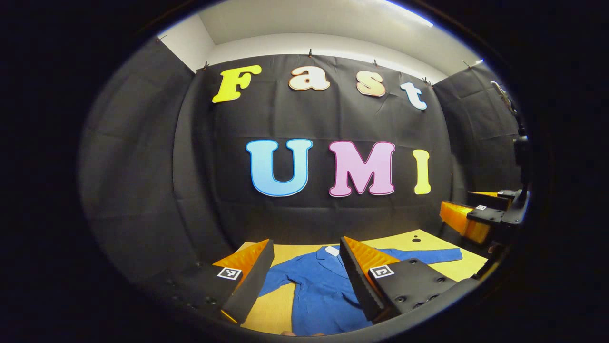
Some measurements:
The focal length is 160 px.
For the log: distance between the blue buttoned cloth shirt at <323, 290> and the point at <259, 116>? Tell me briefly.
Somewhere around 902 mm.
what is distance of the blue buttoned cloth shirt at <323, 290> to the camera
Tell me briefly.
Roughly 383 mm.
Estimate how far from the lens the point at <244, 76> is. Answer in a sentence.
The depth is 675 mm.
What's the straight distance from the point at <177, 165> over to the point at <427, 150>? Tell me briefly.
Just about 1526 mm.
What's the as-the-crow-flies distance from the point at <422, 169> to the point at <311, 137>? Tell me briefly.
Close to 719 mm.
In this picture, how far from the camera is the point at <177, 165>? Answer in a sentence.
The camera is 637 mm from the point at <177, 165>.
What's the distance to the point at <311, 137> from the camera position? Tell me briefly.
About 717 mm from the camera.
